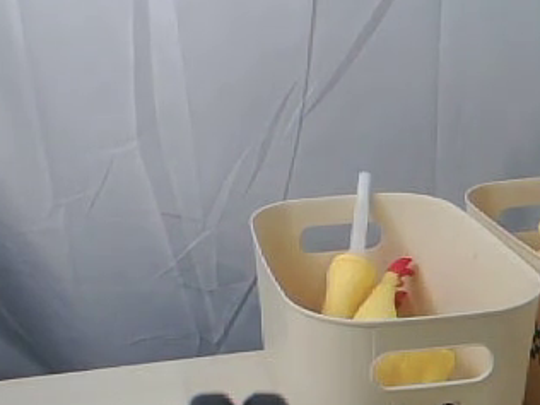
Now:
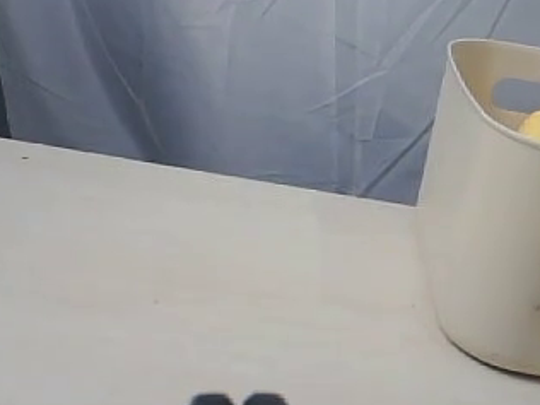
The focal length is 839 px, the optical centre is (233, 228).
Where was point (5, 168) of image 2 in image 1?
out of view
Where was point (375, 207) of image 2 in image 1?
[232, 362]
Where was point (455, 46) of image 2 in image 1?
[255, 220]
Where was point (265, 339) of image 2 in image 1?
out of view
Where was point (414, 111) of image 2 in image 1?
[245, 257]
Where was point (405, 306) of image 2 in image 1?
out of view
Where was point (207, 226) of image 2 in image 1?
out of view
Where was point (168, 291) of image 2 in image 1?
out of view
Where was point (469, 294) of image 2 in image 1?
out of view
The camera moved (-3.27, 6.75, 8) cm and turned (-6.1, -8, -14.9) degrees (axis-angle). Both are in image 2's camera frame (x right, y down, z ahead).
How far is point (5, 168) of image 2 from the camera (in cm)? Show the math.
In image 1: out of view, so can't triangulate
Estimated depth ≈ 65.3 cm
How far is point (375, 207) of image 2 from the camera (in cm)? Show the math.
In image 1: (232, 362)
Lens distortion: small
With the camera's turn undone = (232, 362) rotated by (6.1, 8, 14.9) degrees = (325, 283)
Parallax in y = 283 - 207 = 76 px
Pixels from centre = 283 - 228 = 55 px
Depth = (focal length * move down - pixels from centre * move ahead) / parallax = (839 * 6.75 - 55 * 8) / 76 = (5663.25 - 440) / 76 = 5223.25 / 76 = 68.7 cm
